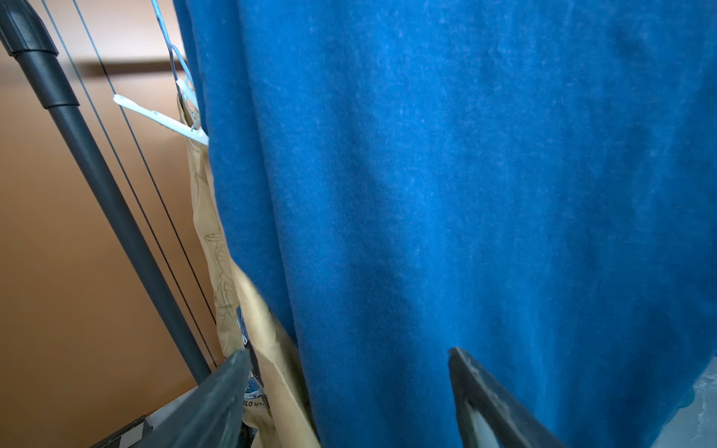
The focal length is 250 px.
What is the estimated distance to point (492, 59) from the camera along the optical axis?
0.104m

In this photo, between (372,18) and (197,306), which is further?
(197,306)

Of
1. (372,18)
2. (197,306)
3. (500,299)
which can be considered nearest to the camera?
(372,18)

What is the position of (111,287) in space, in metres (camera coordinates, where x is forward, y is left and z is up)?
(0.478, 0.456, -0.121)

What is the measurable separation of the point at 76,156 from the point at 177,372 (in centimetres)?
51.5

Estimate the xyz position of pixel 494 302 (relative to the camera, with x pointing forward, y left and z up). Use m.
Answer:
(0.136, -0.078, -0.042)

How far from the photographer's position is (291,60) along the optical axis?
0.096 metres

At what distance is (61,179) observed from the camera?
0.413m

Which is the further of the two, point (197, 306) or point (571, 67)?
point (197, 306)

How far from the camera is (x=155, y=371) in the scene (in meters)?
0.548

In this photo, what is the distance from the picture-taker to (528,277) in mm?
133

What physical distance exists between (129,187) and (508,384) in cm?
61.3

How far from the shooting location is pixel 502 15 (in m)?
0.099

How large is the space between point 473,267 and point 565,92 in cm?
8.3

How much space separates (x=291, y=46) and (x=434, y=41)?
56mm

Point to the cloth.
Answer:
(349, 351)

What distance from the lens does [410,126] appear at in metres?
0.105

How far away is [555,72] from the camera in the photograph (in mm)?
107
